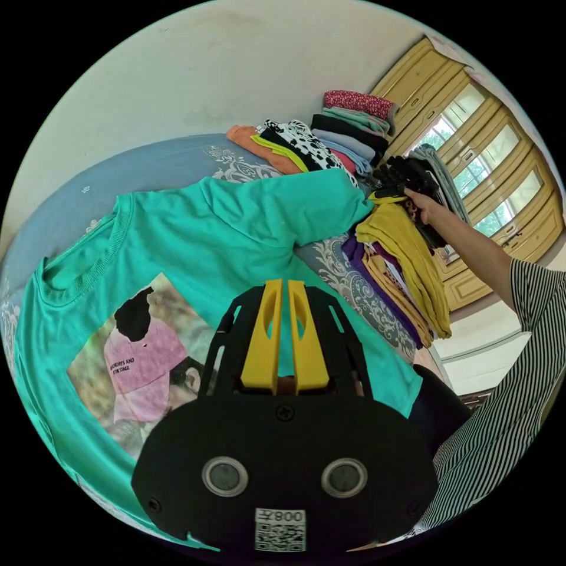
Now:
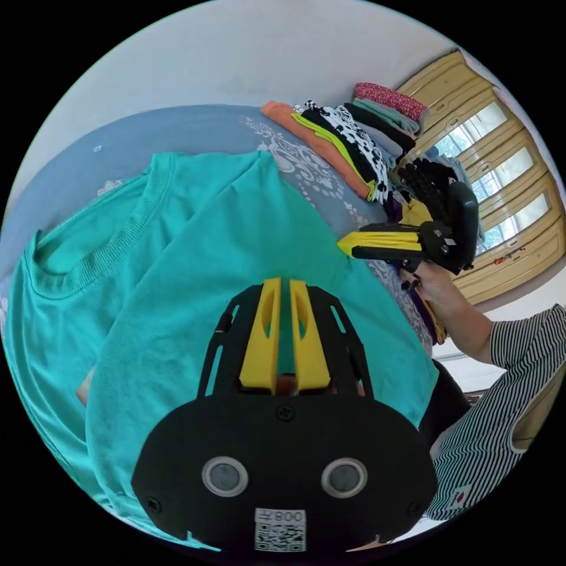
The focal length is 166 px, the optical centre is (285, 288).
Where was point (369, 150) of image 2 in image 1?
[323, 158]
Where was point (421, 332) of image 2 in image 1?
[396, 336]
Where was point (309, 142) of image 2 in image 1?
[269, 161]
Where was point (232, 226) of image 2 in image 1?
[173, 250]
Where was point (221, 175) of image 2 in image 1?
[172, 208]
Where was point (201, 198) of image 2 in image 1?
[154, 230]
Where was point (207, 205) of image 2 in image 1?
[157, 236]
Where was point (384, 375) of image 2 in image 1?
hidden
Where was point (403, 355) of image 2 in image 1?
hidden
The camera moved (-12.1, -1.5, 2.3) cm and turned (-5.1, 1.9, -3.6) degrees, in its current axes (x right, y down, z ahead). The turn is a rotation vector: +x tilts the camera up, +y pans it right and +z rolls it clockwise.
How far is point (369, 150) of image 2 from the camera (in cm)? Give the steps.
Match in image 1: (323, 158)
Lens distortion: too large to triangulate
Depth ≈ 35.0 cm
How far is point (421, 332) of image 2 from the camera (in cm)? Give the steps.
Match in image 1: (396, 336)
Lens distortion: too large to triangulate
Depth ≈ 39.9 cm
